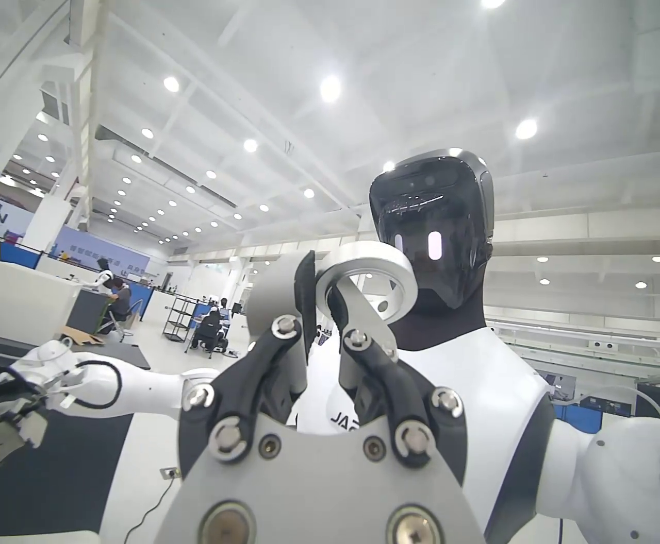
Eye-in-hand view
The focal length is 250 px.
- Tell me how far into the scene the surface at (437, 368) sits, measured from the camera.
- 0.3m.
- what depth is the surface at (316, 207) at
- 7.0m.
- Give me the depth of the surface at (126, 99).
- 4.9m.
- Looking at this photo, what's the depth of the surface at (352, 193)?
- 6.0m.
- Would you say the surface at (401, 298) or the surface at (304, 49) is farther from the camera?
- The surface at (304, 49).
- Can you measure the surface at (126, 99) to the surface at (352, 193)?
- 5.3m.
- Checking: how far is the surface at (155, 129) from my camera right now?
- 5.5m.
